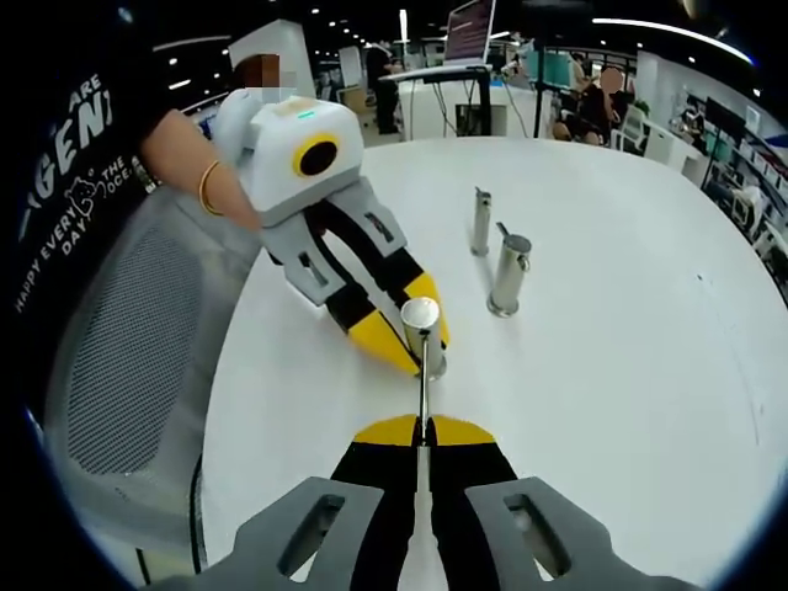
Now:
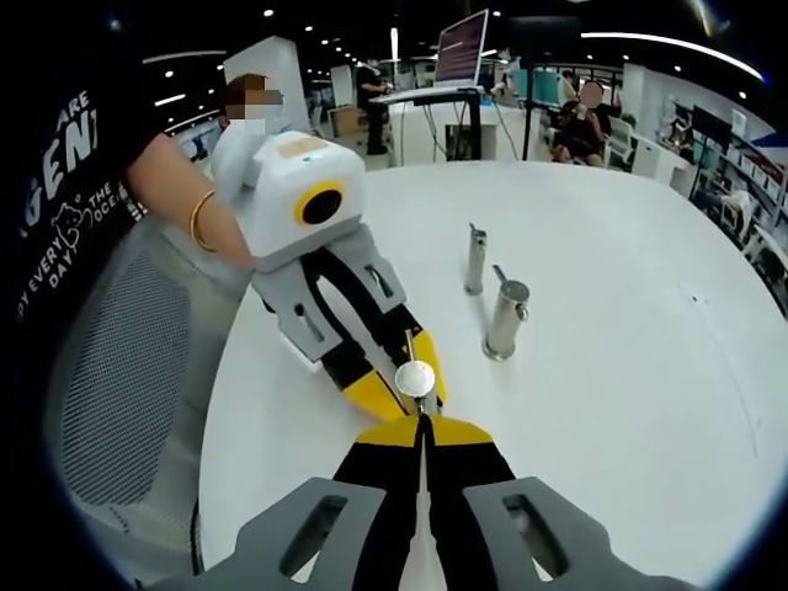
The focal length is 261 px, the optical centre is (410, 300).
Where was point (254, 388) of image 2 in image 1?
[262, 344]
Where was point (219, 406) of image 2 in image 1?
[227, 364]
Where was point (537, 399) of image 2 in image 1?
[540, 355]
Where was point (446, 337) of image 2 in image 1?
[451, 293]
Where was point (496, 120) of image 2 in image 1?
[507, 100]
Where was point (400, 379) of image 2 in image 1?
[405, 313]
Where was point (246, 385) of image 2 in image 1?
[254, 342]
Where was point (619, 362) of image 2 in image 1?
[622, 328]
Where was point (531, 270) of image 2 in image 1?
[536, 236]
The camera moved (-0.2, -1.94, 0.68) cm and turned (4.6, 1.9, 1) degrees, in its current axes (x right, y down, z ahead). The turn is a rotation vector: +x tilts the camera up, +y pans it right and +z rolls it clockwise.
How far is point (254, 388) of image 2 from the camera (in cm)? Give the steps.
Same point in image 1: (262, 344)
Lens distortion: too large to triangulate
Depth by eye ≈ 18.8 cm
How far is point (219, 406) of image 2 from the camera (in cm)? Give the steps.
Same point in image 1: (227, 364)
Lens distortion: too large to triangulate
Depth by eye ≈ 17.4 cm
